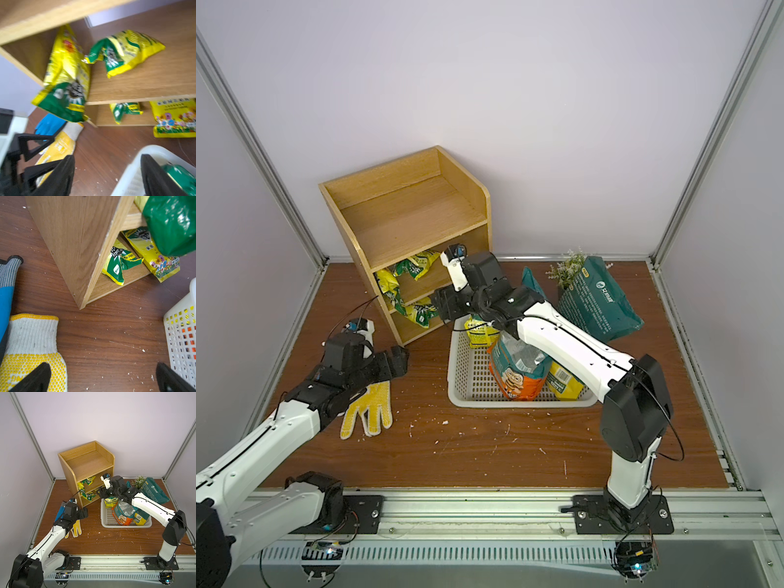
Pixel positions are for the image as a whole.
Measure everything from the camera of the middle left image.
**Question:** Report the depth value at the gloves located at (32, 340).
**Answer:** It's roughly 17.3 cm from the lens.

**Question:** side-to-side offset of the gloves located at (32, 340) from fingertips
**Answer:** It comes to 10.8 cm left.

